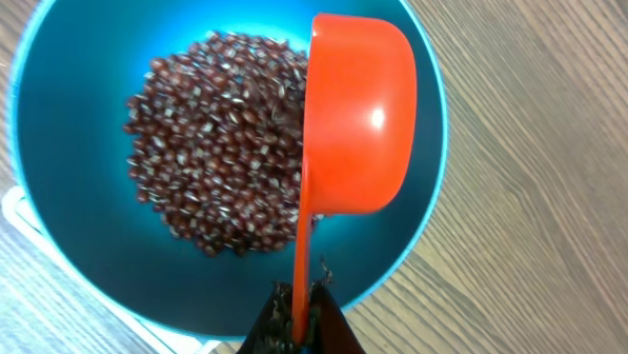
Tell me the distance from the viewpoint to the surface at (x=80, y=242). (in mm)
Roughly 131 millimeters from the viewpoint.
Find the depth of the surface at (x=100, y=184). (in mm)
It's roughly 156 millimeters from the lens.
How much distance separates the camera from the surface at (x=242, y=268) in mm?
The depth is 179 millimeters.
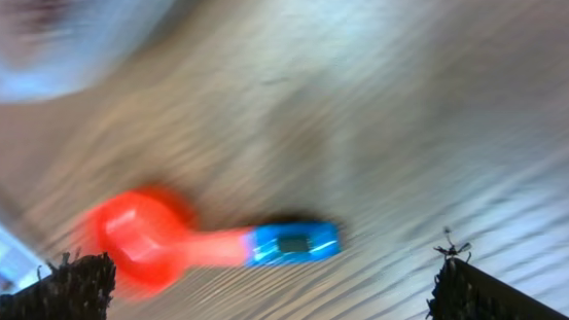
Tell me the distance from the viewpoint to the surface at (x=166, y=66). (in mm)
Roughly 191 millimeters from the viewpoint.
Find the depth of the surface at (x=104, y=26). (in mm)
It's roughly 113 millimeters from the lens.
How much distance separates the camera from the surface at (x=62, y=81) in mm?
The depth is 125 millimeters.
